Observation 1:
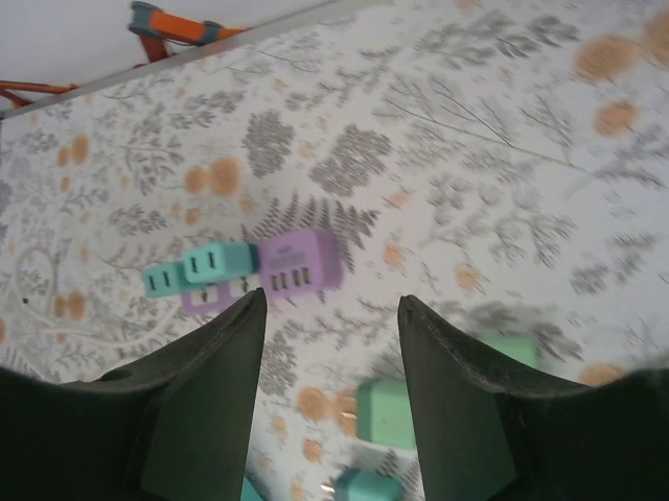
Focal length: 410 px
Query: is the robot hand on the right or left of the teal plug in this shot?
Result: right
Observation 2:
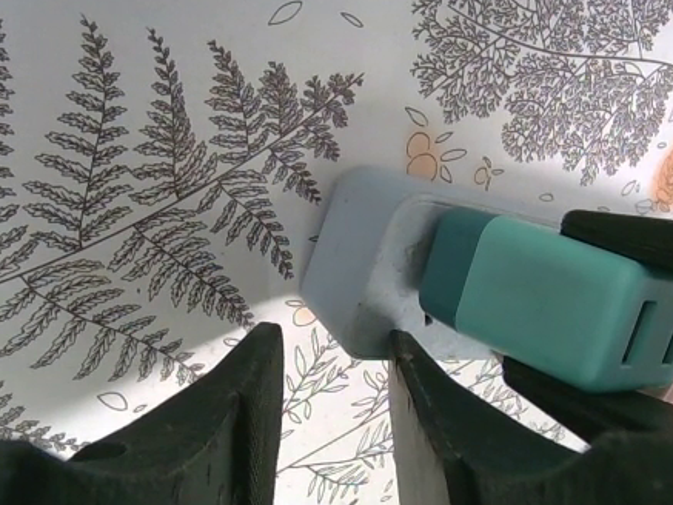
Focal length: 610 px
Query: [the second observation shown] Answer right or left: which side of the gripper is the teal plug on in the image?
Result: right
